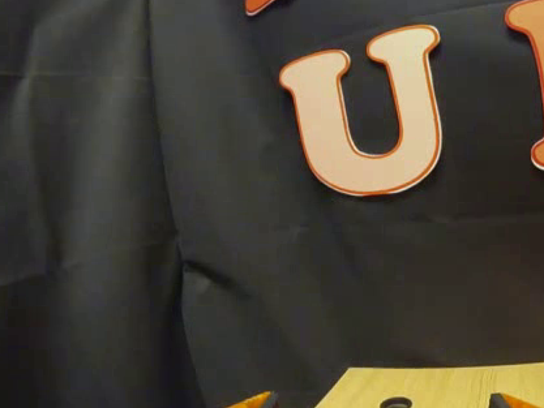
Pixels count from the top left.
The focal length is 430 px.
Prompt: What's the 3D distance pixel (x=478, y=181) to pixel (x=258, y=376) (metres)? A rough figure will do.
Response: Approximately 0.63 metres.

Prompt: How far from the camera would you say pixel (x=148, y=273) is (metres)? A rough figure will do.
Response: Approximately 0.83 metres.

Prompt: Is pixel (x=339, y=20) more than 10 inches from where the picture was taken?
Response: Yes.

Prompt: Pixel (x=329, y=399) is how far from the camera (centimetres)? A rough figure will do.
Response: Approximately 71 centimetres.

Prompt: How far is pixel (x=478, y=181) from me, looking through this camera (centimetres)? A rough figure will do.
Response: Approximately 64 centimetres.

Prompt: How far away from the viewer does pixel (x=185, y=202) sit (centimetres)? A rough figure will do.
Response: Approximately 89 centimetres.

